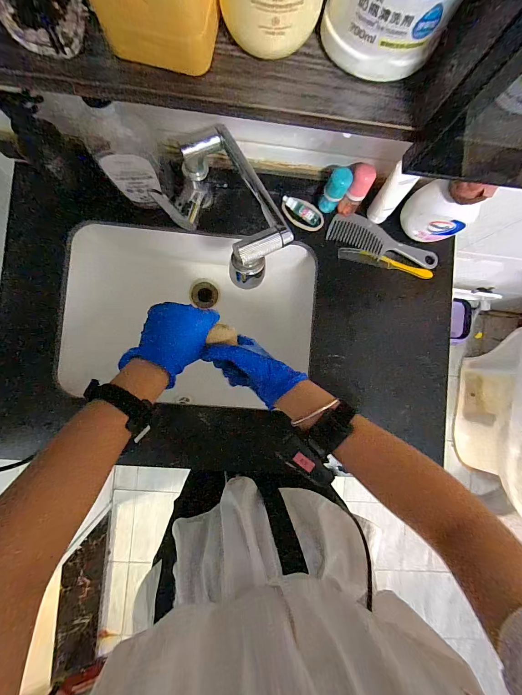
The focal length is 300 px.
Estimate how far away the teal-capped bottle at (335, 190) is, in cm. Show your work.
Edge pixels: (348, 167), (322, 213)
Actual size ≈ 8.8 cm
Size in the image = √((348 - 322)² + (213 - 167)²) = 53 px
Depth = focal length · actual size / size in the image = 300 · 8.8 / 53 = 49.8 cm
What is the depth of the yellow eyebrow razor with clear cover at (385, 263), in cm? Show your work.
Edge pixels: (338, 251), (433, 275)
Actual size ≈ 18.2 cm
Size in the image = √((433 - 338)² + (275 - 251)²) = 98 px
Depth = focal length · actual size / size in the image = 300 · 18.2 / 98 = 55.7 cm
